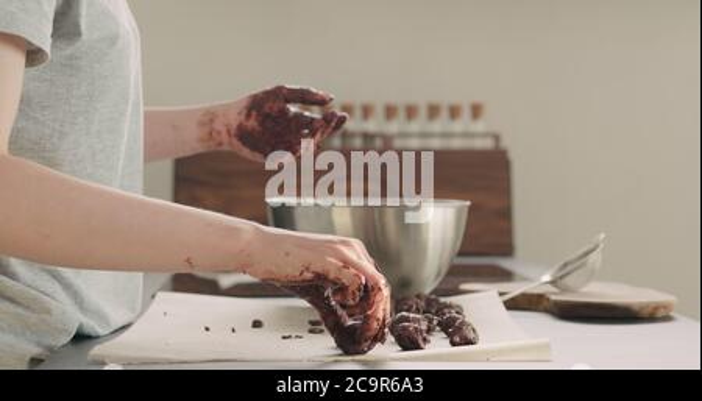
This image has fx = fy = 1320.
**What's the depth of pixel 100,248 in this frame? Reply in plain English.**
The z-distance from the camera to pixel 100,248 is 127.3 cm.

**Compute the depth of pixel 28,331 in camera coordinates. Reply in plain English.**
Pixel 28,331 has a depth from the camera of 143.2 cm.

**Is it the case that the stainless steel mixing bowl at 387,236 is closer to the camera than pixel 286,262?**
no

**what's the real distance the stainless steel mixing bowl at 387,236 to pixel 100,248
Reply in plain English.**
Between the stainless steel mixing bowl at 387,236 and pixel 100,248, the distance is 48.4 cm.

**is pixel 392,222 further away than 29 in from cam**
yes

